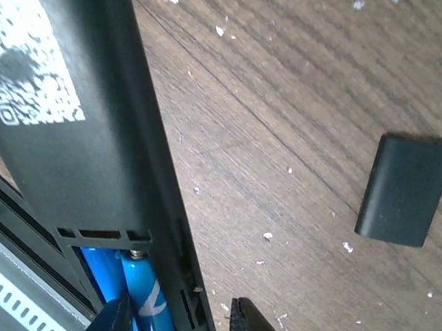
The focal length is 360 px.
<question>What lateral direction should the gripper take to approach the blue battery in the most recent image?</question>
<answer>left</answer>
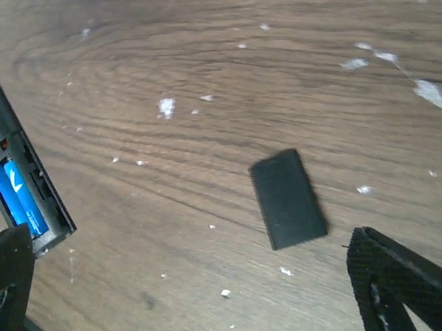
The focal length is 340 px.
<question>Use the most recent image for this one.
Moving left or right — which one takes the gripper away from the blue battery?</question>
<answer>right</answer>
